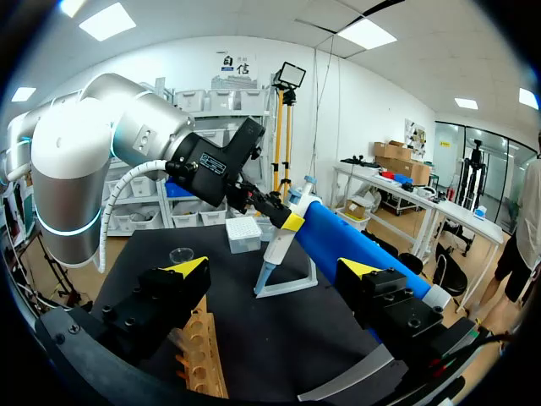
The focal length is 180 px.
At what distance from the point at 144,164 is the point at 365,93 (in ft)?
11.332

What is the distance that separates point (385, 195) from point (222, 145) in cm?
275.7

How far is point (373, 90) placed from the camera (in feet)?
8.216

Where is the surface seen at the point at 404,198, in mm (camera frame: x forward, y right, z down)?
(1378, 1250, 5)

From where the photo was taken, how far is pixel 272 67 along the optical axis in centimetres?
196.1

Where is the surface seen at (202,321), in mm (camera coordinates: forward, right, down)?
(227, -119, 206)

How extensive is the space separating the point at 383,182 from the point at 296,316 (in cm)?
172.5

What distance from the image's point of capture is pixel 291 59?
1983 millimetres

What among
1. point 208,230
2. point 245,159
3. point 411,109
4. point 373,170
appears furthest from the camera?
point 411,109

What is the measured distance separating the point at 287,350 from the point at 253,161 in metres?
2.195

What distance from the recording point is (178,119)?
165 millimetres

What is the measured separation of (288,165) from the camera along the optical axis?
6.660 feet

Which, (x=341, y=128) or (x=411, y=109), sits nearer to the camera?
(x=341, y=128)

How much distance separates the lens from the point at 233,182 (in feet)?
0.642

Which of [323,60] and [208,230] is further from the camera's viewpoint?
[323,60]

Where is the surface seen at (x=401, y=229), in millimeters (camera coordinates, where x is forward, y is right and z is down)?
(2132, 1887, 472)

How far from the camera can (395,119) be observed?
2.849 meters

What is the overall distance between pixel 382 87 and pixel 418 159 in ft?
6.937

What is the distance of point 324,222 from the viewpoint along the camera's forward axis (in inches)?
8.68

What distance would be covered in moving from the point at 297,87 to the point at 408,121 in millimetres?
3262

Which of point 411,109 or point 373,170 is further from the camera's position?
point 411,109

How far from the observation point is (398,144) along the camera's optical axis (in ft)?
9.395

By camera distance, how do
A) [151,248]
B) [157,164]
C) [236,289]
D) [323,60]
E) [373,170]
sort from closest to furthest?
[157,164] → [236,289] → [151,248] → [373,170] → [323,60]
